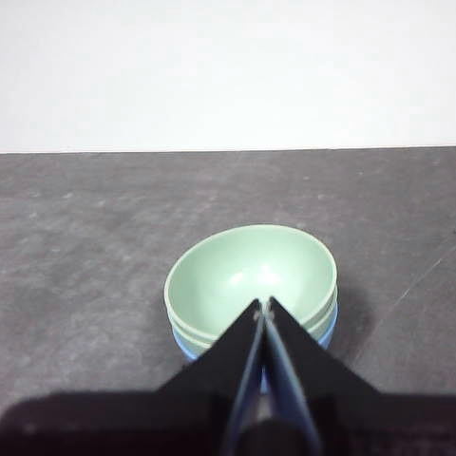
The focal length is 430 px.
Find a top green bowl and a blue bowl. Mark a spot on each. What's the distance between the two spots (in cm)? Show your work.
Top green bowl: pixel (249, 275), depth ≈ 40.3 cm
Blue bowl: pixel (329, 331), depth ≈ 32.0 cm
Difference in the image plane ≈ 7.0 cm
Depth difference = 40.3 − 32.0 = 8.3 cm
Distance = √(difference in the image plane² + depth difference²) = √(7.0² + 8.3²) = 10.9 cm
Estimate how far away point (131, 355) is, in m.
0.39
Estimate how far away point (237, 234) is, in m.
0.39
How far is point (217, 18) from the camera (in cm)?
69.7
